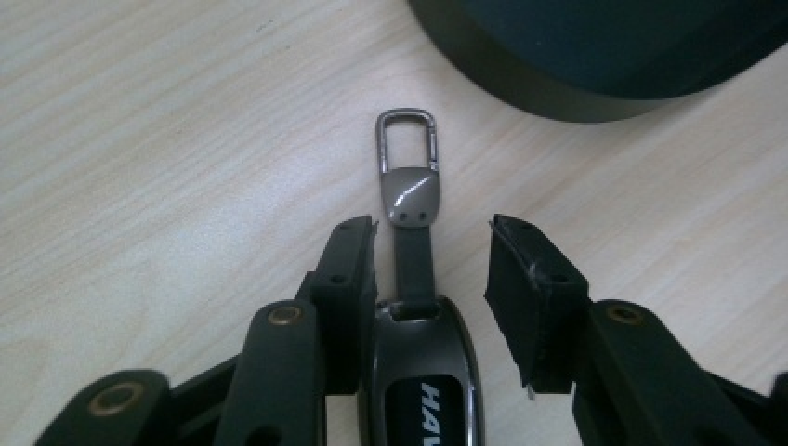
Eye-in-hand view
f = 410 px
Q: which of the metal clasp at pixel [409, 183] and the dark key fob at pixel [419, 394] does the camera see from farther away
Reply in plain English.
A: The farther one is the metal clasp.
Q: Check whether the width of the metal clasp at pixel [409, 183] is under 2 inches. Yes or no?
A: yes
